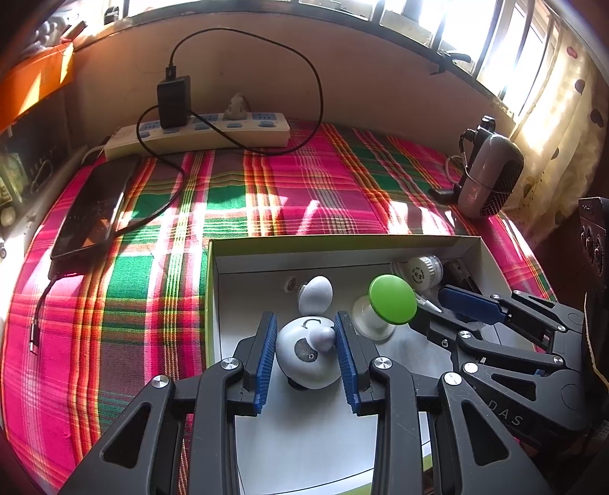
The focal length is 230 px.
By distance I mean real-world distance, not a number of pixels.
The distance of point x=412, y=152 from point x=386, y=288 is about 36.5 cm.
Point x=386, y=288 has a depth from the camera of 13.2 cm.
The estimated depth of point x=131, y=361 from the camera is 10.4 cm.
